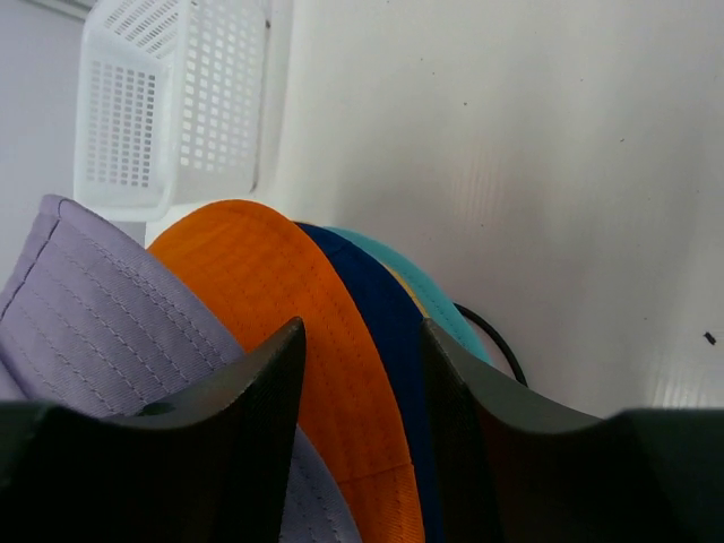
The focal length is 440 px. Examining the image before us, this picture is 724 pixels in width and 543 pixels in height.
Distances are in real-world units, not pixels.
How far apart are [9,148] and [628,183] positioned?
753mm

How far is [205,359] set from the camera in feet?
0.379

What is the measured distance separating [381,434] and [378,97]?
0.930 feet

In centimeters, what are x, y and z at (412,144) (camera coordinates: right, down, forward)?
(3.3, -9.5, 32.3)

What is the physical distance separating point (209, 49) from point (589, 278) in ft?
1.205

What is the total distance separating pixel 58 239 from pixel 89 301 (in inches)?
1.04

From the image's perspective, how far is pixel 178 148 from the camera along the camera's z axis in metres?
0.379

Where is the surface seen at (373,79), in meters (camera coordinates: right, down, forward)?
(0.005, -0.155, 0.351)

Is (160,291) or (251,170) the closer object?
(160,291)

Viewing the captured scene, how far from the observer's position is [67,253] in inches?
5.02

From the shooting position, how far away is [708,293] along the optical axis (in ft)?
0.653

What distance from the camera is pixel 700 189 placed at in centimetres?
20.2

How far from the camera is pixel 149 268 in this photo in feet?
0.394

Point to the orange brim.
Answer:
(261, 273)

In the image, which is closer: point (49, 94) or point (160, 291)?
point (160, 291)

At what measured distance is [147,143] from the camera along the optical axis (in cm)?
65.6

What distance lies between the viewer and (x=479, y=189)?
0.931 ft
